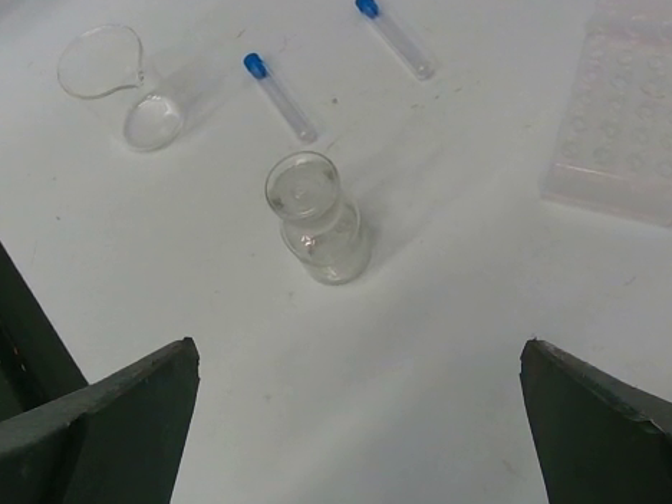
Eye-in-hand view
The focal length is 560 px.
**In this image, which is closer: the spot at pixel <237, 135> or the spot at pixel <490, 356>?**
The spot at pixel <490, 356>

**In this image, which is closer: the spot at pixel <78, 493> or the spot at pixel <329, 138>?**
The spot at pixel <78, 493>

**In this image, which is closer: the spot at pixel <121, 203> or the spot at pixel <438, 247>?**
The spot at pixel <438, 247>

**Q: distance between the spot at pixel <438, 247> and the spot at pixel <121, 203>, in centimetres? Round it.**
23 centimeters

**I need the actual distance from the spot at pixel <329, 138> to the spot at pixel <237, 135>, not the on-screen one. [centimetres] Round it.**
7 centimeters

